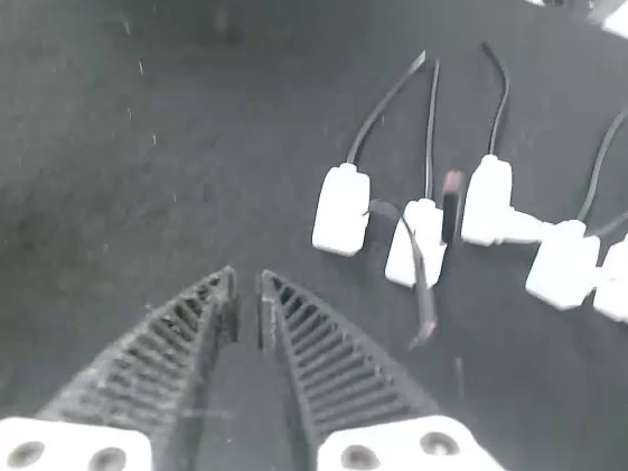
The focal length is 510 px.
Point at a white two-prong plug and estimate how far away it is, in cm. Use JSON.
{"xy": [491, 223], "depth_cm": 32.7}
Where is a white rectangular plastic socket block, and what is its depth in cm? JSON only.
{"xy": [343, 218], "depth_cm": 31.9}
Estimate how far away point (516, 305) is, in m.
0.32
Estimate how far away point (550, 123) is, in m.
0.37
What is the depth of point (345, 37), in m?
0.37
